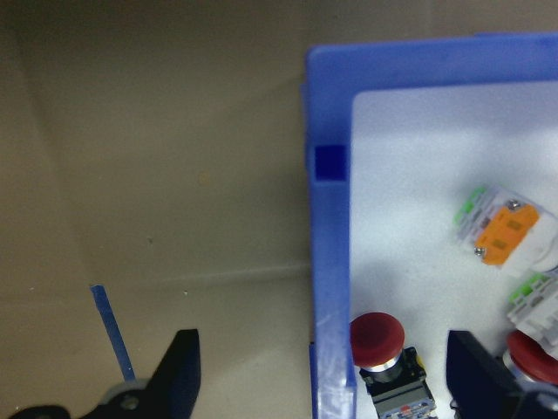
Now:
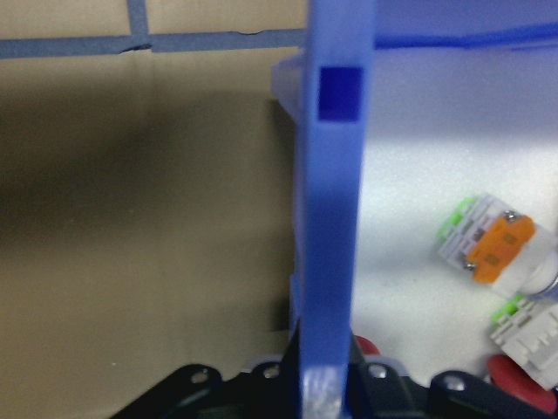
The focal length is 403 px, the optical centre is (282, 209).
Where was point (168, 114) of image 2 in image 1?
out of view
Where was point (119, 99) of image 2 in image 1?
out of view
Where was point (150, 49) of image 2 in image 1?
out of view
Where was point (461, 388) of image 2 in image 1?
on the gripper
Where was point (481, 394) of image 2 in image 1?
on the gripper
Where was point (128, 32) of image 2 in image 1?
out of view
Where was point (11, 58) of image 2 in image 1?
out of view
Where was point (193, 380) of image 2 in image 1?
on the gripper
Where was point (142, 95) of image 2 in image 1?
out of view
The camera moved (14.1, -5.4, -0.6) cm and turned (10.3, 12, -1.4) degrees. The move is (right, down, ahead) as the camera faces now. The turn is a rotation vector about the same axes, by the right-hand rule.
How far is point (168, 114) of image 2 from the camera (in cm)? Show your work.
In image 1: out of view, so can't triangulate
Depth ≈ 24.4 cm
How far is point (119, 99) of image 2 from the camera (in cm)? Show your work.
In image 1: out of view, so can't triangulate
Depth ≈ 23.8 cm
